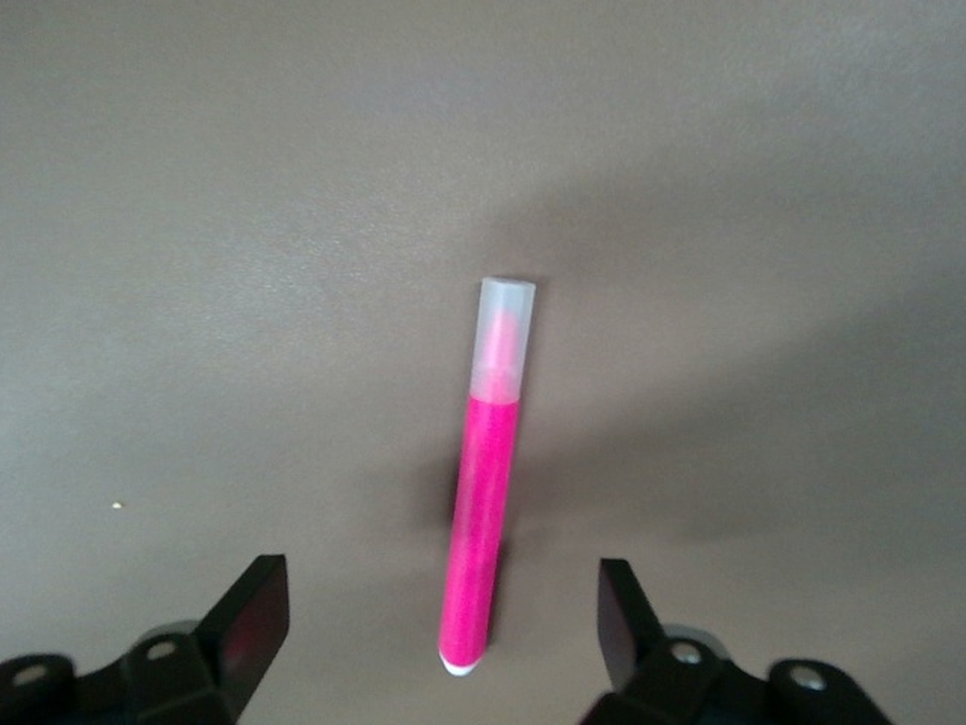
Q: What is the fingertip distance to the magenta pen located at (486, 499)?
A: Approximately 0.026 m.
